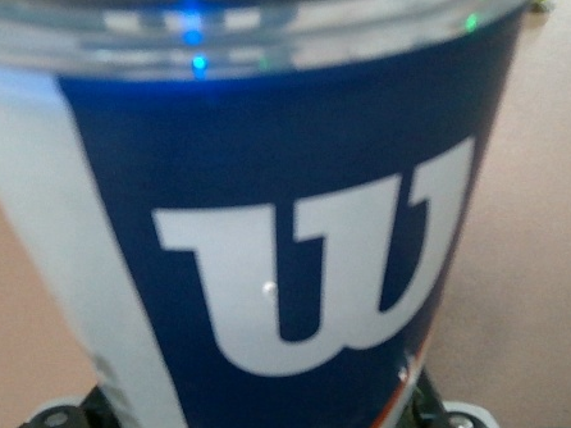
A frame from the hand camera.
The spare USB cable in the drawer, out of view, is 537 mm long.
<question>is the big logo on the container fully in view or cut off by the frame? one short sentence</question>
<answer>The logo is fully in view.</answer>
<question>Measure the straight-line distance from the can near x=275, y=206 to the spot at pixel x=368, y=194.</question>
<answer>A straight line from the can near x=275, y=206 to the spot at pixel x=368, y=194 would be 1.5 centimeters long.</answer>
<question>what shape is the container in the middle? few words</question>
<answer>round, roughly cylindrical</answer>
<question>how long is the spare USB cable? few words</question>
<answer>537 mm</answer>
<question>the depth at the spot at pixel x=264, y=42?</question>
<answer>In this image, the depth of the spot at pixel x=264, y=42 is roughly 6.7 centimeters.</answer>
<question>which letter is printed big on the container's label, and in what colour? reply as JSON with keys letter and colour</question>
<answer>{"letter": "W", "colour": "white"}</answer>
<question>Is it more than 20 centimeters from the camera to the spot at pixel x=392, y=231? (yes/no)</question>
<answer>No.</answer>
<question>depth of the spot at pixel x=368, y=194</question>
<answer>The estimated depth of the spot at pixel x=368, y=194 from the camera is 7.8 centimeters.</answer>
